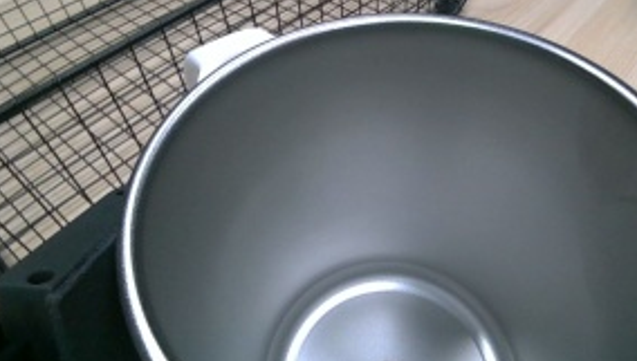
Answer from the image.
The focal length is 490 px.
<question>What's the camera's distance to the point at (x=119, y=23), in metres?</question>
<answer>0.373 m or so.</answer>
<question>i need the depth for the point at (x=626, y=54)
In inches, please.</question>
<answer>12.7 in or so.</answer>
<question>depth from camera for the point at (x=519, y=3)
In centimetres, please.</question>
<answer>Somewhere near 37.0 cm.</answer>
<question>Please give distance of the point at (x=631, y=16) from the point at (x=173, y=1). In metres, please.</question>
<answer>About 0.354 m apart.</answer>
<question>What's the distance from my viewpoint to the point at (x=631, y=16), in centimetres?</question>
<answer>Depth: 34.8 cm.</answer>
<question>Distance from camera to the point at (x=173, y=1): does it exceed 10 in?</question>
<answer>Yes.</answer>
